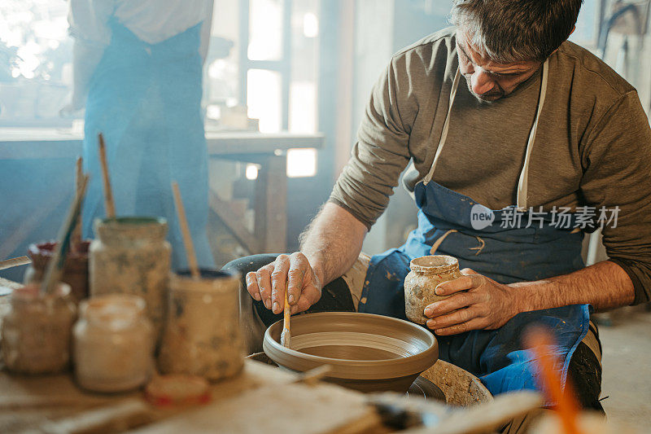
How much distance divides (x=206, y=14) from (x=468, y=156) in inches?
59.0

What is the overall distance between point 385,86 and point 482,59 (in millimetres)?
445

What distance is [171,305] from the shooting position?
0.70m

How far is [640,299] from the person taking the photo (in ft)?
5.32

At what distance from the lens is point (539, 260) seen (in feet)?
5.53

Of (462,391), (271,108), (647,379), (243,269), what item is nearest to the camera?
(462,391)

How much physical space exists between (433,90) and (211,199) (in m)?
2.03

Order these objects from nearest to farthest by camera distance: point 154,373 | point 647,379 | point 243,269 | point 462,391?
point 154,373, point 462,391, point 243,269, point 647,379

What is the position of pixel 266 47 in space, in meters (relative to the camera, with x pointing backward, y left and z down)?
(-4.38, 0.45, -1.30)

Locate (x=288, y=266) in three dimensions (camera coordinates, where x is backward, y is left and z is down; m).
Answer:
(-1.40, 0.09, 0.12)

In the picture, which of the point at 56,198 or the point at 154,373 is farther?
the point at 56,198

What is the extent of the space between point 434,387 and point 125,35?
1909mm

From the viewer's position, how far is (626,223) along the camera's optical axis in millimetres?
1623

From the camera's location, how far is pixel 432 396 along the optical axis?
1.27 meters

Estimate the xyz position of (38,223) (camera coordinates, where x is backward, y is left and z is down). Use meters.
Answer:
(-2.83, 1.43, 0.03)

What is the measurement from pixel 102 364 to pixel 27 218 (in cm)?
248

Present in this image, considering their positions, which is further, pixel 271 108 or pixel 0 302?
pixel 271 108

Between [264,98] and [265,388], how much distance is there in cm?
396

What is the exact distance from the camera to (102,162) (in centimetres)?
81

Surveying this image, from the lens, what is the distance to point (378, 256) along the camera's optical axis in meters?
1.81

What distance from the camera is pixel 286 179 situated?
3596mm

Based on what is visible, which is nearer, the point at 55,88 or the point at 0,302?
the point at 0,302

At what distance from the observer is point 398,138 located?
1.81 metres
